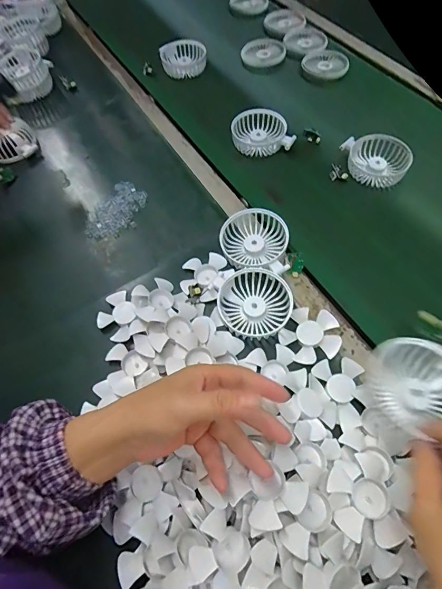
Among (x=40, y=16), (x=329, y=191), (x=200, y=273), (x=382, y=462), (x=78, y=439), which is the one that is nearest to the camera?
(x=78, y=439)

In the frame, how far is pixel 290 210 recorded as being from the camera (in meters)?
0.571

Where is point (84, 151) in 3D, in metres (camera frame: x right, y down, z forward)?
(-0.241, -0.252, 0.641)

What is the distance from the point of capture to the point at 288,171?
0.595 m

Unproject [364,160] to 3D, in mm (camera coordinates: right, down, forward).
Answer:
(226, -211, 573)

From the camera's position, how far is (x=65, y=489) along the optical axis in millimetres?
288

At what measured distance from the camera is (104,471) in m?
0.297

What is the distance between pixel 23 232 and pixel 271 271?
1.495 ft

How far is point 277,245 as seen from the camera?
50.3cm

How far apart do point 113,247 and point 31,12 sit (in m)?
0.687

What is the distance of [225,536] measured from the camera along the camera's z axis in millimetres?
300

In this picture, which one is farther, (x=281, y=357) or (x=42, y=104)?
(x=42, y=104)

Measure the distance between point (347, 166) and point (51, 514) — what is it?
0.573 meters

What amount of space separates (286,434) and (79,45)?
947 millimetres

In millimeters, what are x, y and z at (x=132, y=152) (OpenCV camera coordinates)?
(-154, -247, 633)

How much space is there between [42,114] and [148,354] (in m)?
0.565

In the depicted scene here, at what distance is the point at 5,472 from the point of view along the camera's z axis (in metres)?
0.272

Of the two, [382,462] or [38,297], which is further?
[38,297]

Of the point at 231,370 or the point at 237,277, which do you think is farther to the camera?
the point at 237,277

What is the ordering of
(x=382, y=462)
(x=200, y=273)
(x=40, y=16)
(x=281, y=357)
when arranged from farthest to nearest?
(x=40, y=16) → (x=200, y=273) → (x=281, y=357) → (x=382, y=462)

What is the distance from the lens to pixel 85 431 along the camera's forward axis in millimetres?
288

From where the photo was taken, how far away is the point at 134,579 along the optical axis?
1.025ft

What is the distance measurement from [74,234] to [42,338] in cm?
25.8
